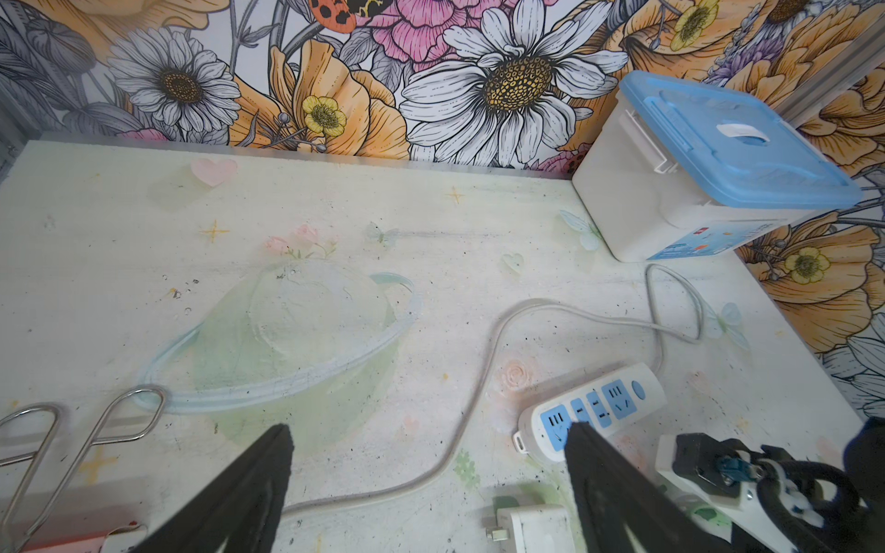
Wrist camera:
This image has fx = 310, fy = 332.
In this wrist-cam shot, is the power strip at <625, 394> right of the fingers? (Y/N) Y
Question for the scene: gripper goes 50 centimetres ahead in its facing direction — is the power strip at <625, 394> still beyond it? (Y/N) N
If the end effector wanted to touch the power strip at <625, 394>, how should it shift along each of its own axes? 22.5 centimetres right, then 20.1 centimetres down, then 19.9 centimetres forward
